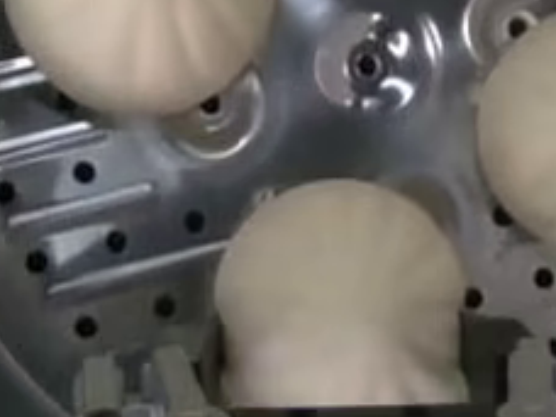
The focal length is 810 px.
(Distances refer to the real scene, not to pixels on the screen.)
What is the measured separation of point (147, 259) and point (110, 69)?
6.5 centimetres

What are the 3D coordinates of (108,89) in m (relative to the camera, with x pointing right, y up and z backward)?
(-0.045, 0.032, -0.217)

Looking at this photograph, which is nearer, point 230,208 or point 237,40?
point 237,40

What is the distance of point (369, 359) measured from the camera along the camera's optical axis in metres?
0.229

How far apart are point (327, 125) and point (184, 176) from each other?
1.88 inches

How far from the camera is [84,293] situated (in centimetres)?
25.1

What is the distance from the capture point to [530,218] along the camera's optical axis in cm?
23.1

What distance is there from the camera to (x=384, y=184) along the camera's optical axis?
25.3cm

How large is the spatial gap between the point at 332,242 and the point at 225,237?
35mm

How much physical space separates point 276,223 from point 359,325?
3.9 centimetres

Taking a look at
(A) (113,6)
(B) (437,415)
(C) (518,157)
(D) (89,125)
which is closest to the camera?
(B) (437,415)

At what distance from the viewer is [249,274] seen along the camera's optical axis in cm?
24.0

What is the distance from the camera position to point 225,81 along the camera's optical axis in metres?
0.228

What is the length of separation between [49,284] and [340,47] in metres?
0.116

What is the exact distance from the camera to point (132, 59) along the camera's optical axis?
0.210 m

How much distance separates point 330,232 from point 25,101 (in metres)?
0.102

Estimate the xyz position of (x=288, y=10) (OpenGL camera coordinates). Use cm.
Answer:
(0.4, 6.3, -25.2)

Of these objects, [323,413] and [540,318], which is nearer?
[323,413]

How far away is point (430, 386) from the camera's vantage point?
23.1 centimetres

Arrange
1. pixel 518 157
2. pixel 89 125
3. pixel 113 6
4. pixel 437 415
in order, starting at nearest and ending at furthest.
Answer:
pixel 437 415 < pixel 113 6 < pixel 518 157 < pixel 89 125

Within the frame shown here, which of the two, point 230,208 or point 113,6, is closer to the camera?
point 113,6

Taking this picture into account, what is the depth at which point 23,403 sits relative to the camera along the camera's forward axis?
24.0 cm

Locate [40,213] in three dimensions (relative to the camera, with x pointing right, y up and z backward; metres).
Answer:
(-0.072, -0.001, -0.250)
